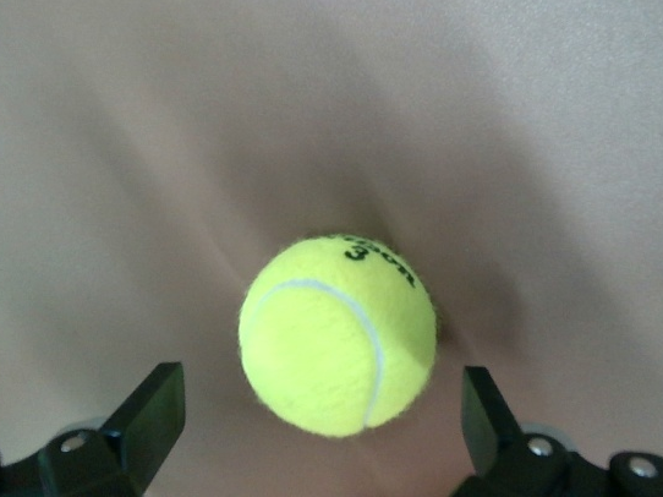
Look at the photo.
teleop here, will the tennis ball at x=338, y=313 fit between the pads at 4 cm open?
Nope

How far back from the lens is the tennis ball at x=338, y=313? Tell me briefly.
In camera coordinates, the tennis ball at x=338, y=313 has a depth of 142 mm.

